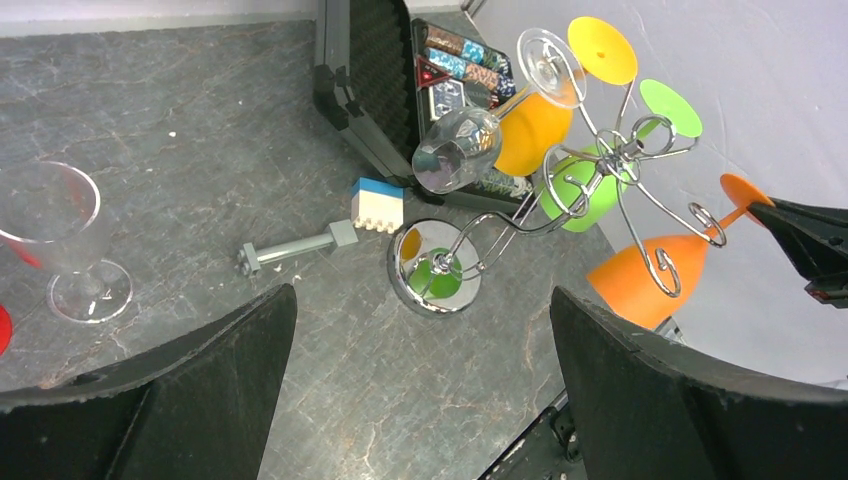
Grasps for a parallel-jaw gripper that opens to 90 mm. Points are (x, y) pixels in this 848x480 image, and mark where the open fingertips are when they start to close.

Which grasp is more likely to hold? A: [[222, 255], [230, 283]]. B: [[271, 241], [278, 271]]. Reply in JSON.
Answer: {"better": "B", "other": "misses"}

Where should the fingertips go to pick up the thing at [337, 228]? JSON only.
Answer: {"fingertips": [[292, 237], [301, 263]]}

